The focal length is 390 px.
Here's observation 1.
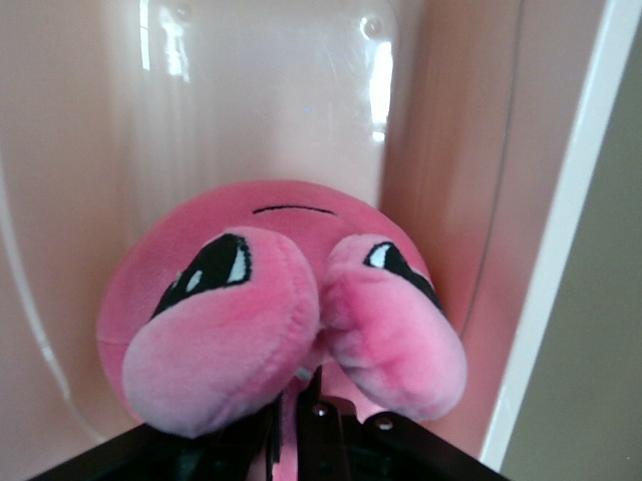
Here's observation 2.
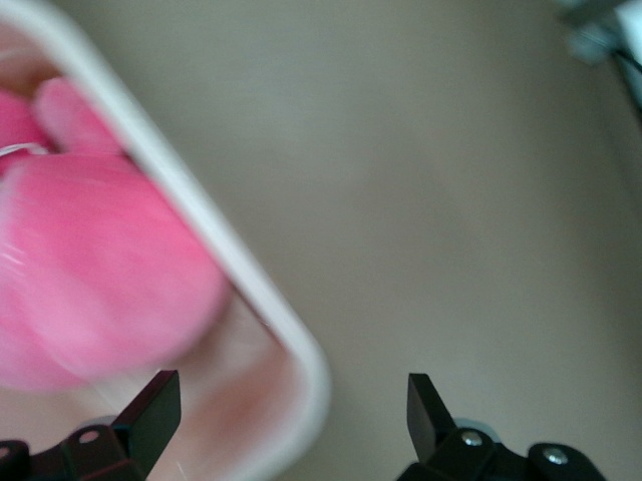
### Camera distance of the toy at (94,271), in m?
0.248m, roughly.

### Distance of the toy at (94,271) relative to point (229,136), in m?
That's roughly 0.173m.

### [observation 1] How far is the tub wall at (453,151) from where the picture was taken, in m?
It's roughly 0.203m from the lens.

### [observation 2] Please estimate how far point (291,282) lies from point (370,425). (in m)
It comes to 0.178m.

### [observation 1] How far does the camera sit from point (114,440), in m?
I'd estimate 0.103m.

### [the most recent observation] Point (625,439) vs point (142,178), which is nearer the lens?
Point (142,178) is nearer the lens.

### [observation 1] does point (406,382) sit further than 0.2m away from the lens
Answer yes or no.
no

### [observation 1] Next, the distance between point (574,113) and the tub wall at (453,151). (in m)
0.073m or so.

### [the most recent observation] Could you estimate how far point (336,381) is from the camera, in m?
Roughly 0.402m from the viewpoint.

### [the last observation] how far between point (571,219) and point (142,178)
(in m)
I'd say 0.428m.

